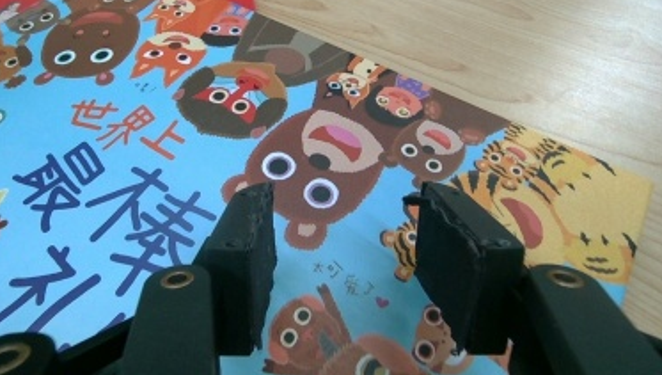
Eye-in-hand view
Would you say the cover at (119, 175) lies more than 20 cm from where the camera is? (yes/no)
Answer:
no
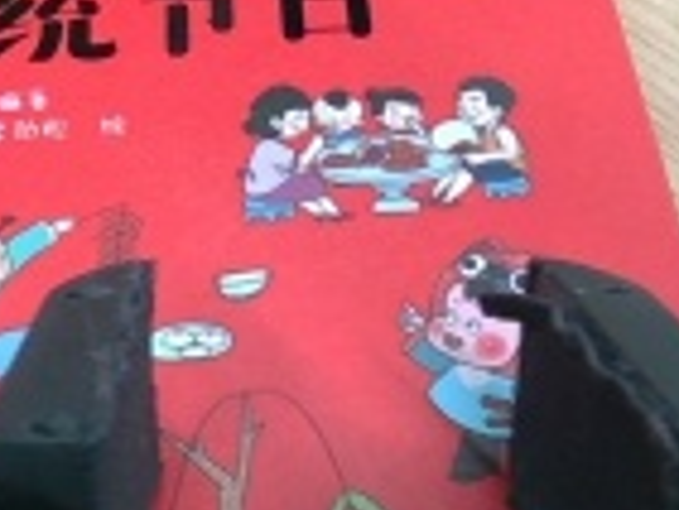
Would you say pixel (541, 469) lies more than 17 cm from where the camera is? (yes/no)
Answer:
no
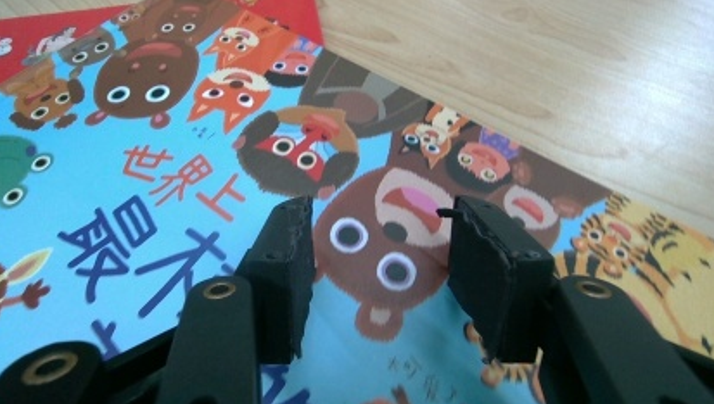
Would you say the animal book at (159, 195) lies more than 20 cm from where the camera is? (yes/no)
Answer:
no
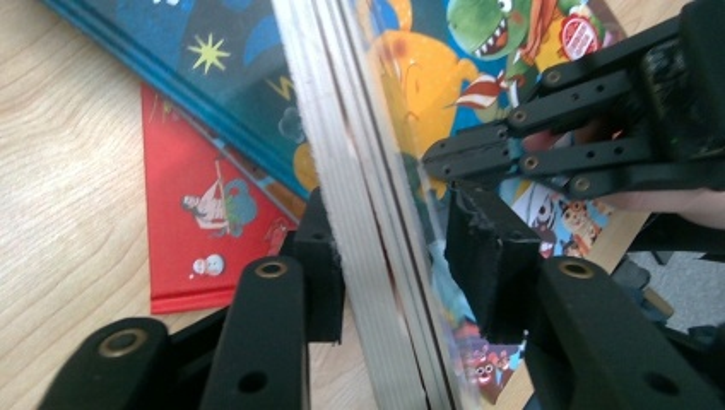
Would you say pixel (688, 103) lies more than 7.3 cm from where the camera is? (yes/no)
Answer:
yes
